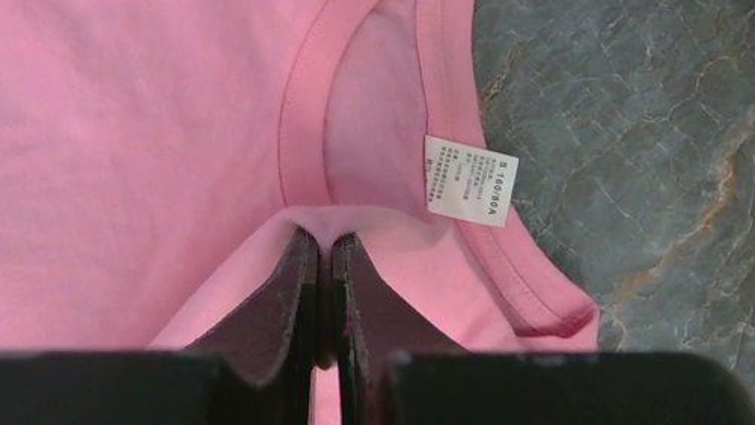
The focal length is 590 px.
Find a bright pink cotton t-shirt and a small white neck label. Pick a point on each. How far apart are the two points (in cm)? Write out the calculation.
Bright pink cotton t-shirt: at (165, 26), depth ≈ 24.7 cm
Small white neck label: at (469, 181), depth ≈ 24.7 cm
Offset across the image ≈ 14.4 cm
Depth offset = 24.7 - 24.7 = 0.0 cm
Straight-line distance = √(offset across the image² + depth offset²) = √(14.4² + 0.0²) = 14.4 cm
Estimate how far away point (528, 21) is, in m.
0.250
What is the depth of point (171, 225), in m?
0.248
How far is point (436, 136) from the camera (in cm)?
24.8
